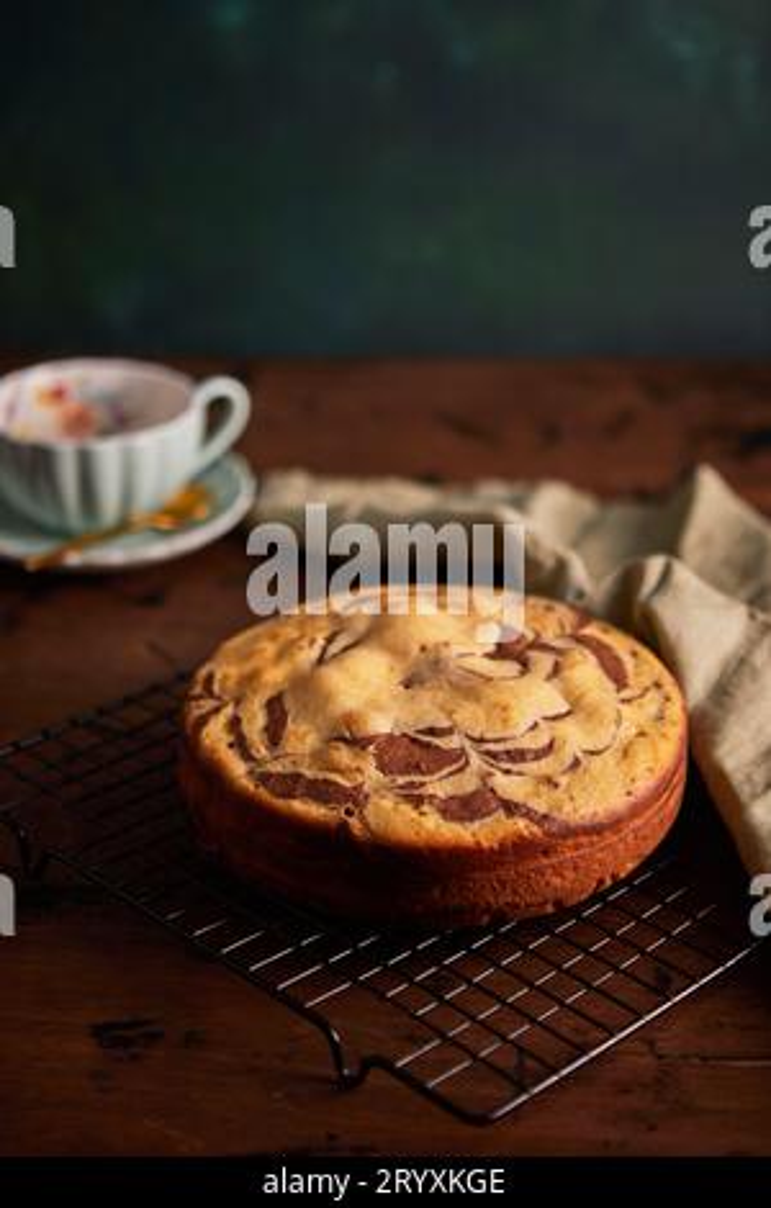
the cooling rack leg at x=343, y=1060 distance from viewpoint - 1.00 m
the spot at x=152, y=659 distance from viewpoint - 1.28 m
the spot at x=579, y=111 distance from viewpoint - 1.66 m
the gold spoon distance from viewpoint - 1.39 m
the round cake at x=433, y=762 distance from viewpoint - 1.07 m
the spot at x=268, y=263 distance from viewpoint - 1.73 m
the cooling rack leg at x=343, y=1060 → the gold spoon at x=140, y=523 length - 0.46 m
